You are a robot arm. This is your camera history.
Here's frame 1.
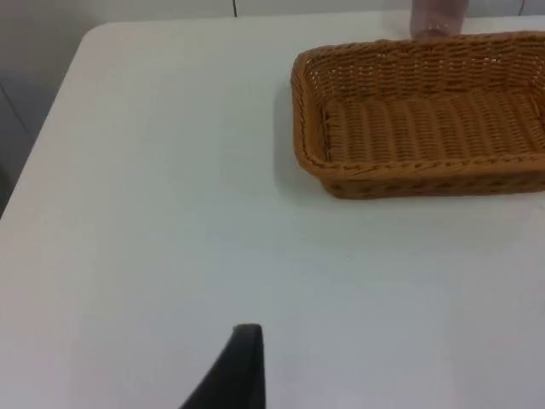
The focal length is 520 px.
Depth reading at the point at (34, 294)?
18.4 inches
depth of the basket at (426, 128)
22.8 inches
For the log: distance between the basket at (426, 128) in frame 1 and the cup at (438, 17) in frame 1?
6.8 inches
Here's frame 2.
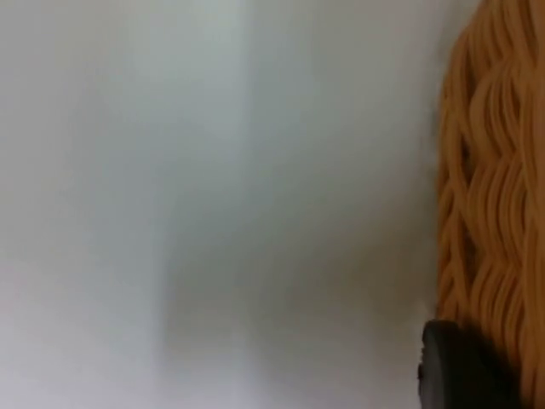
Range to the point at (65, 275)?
5.1 inches
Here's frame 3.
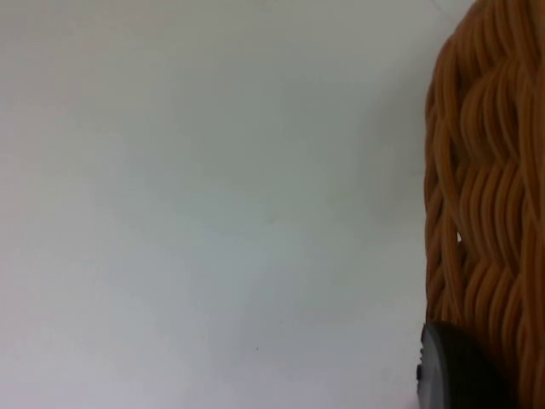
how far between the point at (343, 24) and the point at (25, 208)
8.7 inches
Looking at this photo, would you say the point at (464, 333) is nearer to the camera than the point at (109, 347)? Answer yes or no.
yes
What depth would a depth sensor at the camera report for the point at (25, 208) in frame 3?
10.3 inches
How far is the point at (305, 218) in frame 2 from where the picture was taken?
5.7 inches
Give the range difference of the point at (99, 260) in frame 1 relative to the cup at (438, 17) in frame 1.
-6.6 inches
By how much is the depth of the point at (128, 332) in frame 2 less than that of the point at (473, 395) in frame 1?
10.1 inches
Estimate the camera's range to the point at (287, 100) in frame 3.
12.7 inches
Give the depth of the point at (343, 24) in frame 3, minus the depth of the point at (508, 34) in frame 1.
-9.5 inches
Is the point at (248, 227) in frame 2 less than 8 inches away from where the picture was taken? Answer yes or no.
yes
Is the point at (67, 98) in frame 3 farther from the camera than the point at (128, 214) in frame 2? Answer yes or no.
yes
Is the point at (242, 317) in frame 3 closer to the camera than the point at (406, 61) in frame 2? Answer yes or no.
no
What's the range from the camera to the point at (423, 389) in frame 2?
4.6 inches
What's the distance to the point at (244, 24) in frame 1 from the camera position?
29.9 inches
